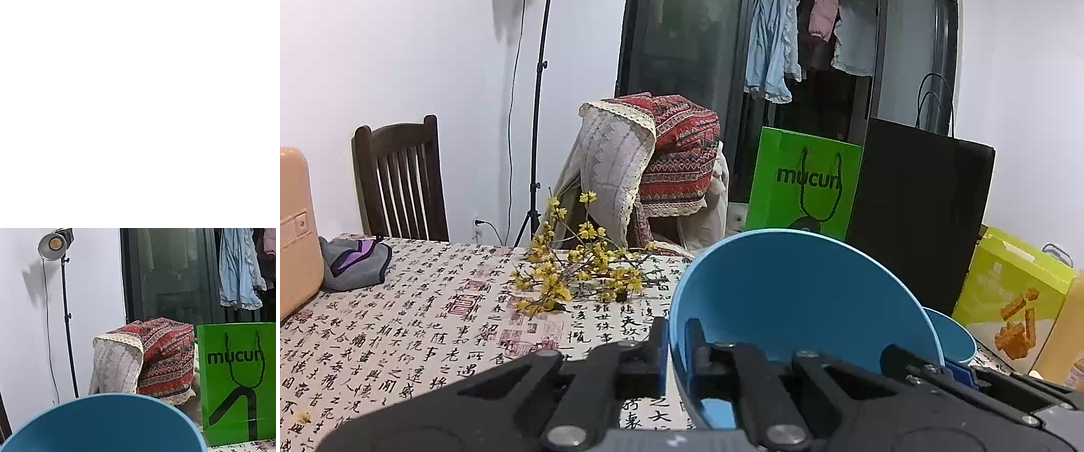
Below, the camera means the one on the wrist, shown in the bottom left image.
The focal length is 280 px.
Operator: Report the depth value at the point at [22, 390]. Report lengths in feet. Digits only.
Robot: 5.3
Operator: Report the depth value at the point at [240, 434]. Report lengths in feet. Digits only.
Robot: 2.0
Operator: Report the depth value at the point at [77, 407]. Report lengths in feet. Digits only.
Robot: 0.7
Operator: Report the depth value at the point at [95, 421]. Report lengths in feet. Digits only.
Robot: 0.7
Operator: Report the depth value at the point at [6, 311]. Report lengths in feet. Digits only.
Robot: 5.1
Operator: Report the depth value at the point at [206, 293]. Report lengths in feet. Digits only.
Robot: 7.1
